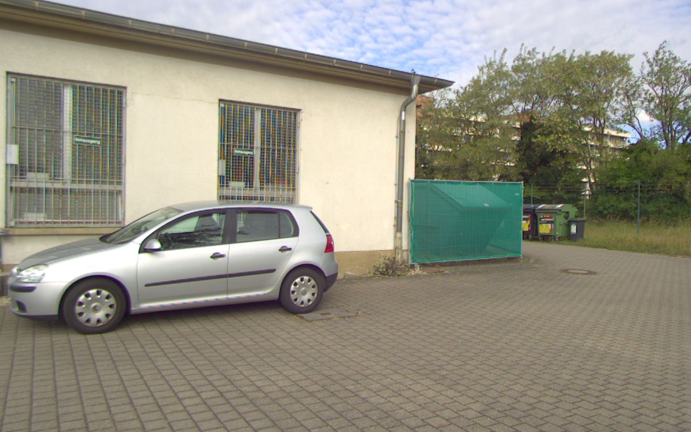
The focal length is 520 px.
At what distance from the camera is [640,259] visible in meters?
13.5

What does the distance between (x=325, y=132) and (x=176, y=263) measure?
492 centimetres

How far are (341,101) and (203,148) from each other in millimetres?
3027

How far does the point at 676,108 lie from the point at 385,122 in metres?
33.0

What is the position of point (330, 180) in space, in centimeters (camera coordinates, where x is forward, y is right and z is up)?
(1060, -30, 70)

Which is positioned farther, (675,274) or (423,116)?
(423,116)

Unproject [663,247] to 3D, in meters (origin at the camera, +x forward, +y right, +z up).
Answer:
(15.73, 9.96, -0.96)

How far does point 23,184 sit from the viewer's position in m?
8.12

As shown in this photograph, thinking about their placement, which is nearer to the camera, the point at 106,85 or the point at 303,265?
the point at 303,265

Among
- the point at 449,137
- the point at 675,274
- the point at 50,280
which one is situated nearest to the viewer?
the point at 50,280

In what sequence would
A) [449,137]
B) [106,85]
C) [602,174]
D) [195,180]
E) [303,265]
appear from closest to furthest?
[303,265] < [106,85] < [195,180] < [602,174] < [449,137]

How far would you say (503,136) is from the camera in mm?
39266

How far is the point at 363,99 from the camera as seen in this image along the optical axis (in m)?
11.0

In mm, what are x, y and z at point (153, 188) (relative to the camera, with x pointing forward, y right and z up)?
(8918, -3234, 445)

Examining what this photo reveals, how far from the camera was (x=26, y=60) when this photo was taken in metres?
7.98

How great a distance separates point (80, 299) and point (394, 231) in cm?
685

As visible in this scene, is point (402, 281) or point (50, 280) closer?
point (50, 280)

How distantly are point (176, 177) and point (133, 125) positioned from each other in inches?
42.0

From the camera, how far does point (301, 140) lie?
10.2 metres

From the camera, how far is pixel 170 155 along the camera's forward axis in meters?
9.04

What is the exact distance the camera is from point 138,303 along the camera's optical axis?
6.23 metres

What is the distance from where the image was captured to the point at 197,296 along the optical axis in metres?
6.54

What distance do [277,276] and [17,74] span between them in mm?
4945
